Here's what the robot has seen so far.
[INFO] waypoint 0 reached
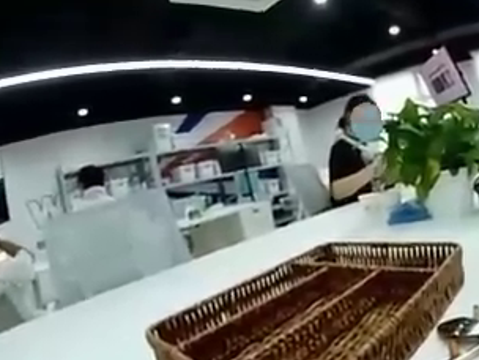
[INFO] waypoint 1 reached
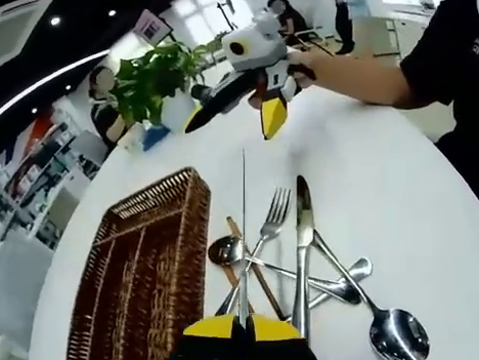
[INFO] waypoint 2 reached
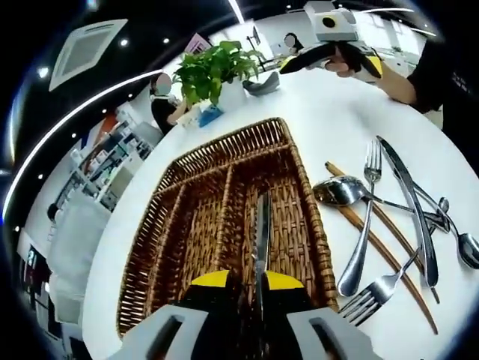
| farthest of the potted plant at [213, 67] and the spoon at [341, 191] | the potted plant |
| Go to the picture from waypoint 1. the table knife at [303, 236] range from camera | 0.2 m |
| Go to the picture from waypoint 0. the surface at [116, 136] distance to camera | 4.9 m |
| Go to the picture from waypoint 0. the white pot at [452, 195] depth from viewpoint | 0.7 m |
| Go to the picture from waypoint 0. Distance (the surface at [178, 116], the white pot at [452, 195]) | 5.0 m |
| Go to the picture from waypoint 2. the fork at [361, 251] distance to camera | 0.1 m |
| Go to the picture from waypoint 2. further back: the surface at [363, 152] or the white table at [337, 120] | the white table at [337, 120] |
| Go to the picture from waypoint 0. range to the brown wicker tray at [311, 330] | 0.3 m |
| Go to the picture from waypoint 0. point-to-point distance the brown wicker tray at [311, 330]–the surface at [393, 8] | 3.9 m |
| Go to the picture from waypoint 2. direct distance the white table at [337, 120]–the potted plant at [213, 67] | 0.4 m |
